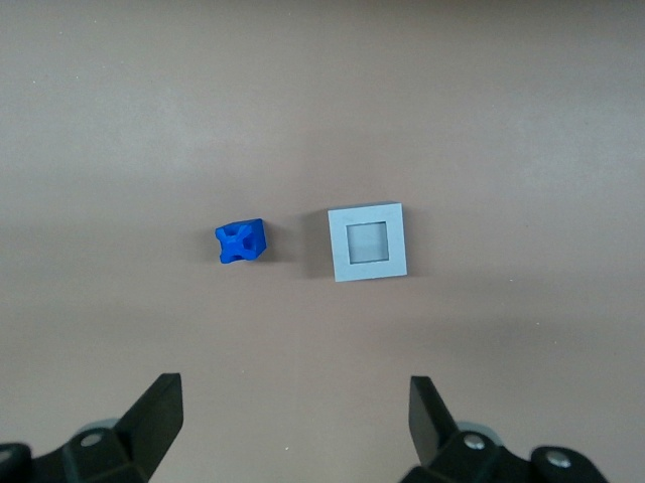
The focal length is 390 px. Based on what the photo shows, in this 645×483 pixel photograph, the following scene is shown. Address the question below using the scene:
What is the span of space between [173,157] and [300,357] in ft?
1.128

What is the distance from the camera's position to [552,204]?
0.550 meters

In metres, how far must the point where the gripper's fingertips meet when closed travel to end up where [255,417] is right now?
0.502

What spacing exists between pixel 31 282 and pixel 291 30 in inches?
20.56

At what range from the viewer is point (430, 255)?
561mm

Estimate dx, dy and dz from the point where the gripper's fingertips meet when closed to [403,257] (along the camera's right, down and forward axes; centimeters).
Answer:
(10.7, -3.4, 34.0)

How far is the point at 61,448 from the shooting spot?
94 millimetres

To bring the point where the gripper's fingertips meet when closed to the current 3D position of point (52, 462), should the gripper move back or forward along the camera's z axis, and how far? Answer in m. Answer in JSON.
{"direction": "back", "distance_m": 0.061}

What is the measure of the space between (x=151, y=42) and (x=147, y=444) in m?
0.558

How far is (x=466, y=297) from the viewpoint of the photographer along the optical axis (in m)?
0.569

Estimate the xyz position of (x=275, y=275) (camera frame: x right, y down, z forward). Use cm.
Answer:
(-7.5, 4.8, 56.6)

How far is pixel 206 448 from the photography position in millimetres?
604

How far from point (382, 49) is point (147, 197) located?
0.386 metres

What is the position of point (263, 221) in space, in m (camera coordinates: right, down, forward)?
(-0.091, -0.029, 0.555)

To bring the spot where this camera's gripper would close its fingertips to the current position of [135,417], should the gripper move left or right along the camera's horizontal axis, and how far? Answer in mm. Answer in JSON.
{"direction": "left", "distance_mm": 45}

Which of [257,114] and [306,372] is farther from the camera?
[306,372]

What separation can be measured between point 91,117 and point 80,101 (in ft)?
0.084

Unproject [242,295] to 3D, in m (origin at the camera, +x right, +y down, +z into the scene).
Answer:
(-0.124, 0.078, 0.570)

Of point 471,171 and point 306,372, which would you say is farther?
point 306,372

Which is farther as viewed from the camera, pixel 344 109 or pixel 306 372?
pixel 306 372

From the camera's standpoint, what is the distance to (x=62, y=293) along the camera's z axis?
0.571 m

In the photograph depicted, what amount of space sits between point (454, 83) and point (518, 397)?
47.7cm

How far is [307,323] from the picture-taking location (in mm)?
575

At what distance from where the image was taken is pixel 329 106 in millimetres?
533

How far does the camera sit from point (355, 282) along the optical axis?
1.859 ft
